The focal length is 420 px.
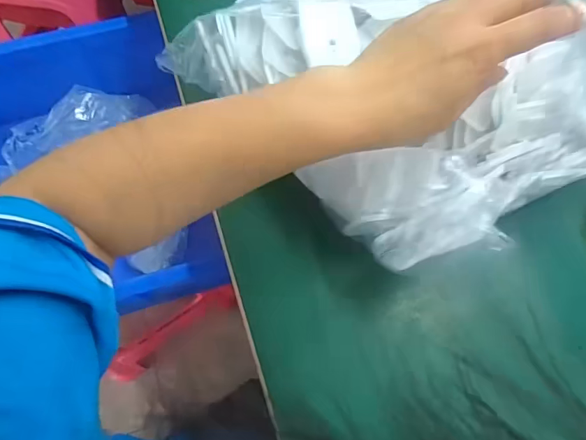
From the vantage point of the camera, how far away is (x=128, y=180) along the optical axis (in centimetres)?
23.0

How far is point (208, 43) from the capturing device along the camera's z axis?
0.32 meters

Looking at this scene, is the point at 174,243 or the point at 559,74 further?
the point at 174,243

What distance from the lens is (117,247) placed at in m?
0.25

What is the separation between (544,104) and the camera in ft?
1.06

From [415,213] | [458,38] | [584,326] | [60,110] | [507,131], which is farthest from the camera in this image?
[60,110]

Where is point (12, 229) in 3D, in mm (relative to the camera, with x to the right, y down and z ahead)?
(-129, 4, 191)

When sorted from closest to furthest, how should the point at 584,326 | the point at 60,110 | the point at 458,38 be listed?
1. the point at 458,38
2. the point at 584,326
3. the point at 60,110

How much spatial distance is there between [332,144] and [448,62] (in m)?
0.07

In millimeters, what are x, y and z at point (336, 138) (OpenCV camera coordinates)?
(24, -44, 227)

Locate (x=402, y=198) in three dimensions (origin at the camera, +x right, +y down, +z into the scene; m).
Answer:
(0.077, -0.015, 0.293)

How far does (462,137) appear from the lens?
344 mm

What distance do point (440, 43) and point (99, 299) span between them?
0.728ft

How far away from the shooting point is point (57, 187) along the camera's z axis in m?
0.23

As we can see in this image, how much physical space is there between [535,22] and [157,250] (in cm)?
52.1

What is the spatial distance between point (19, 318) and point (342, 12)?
29.8 centimetres

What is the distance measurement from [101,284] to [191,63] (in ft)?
0.67

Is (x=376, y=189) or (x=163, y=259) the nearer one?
(x=376, y=189)

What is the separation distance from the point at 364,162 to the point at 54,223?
20.2 cm

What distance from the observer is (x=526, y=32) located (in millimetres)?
222

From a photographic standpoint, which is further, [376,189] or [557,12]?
[376,189]

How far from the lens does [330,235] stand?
1.160 feet

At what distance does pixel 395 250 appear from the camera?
29.1 cm
